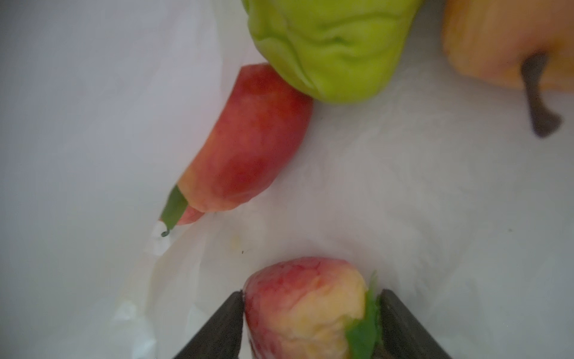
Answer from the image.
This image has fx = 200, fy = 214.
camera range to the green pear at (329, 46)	60 millimetres.
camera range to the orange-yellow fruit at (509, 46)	56 millimetres.
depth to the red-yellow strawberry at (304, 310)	73 millimetres.
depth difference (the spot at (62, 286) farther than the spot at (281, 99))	144 millimetres.
